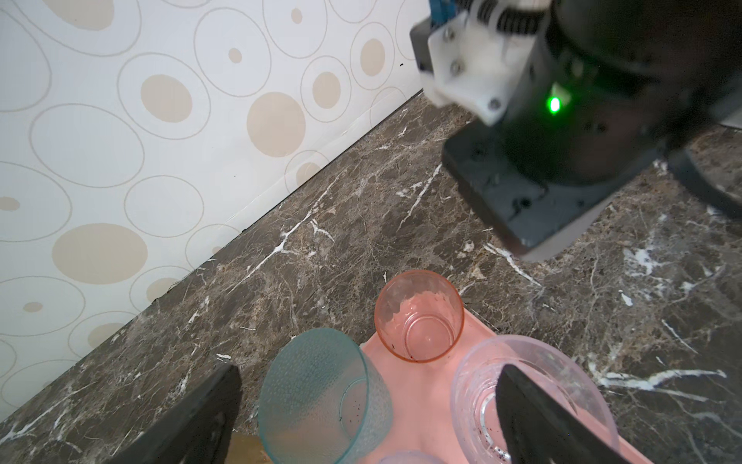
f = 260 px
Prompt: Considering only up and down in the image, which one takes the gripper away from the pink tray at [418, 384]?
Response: Up.

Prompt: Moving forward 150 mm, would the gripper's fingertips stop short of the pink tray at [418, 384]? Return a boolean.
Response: False

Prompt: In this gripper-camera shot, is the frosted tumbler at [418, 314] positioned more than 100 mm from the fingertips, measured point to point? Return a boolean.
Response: True

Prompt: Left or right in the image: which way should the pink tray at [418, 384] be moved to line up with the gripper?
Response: Left.

